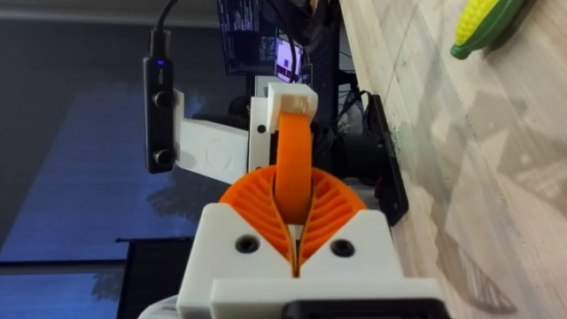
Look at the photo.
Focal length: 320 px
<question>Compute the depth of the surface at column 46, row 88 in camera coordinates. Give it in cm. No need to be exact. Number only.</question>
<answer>225</answer>
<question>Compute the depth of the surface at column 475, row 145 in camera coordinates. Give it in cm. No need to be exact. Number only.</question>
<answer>28</answer>
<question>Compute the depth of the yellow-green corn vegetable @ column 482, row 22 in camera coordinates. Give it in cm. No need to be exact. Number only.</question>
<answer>23</answer>
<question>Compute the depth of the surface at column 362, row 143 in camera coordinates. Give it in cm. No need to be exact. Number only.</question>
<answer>45</answer>
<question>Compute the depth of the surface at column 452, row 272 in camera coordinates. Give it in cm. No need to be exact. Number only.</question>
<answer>31</answer>
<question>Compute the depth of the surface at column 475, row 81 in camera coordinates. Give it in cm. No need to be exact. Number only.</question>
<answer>28</answer>
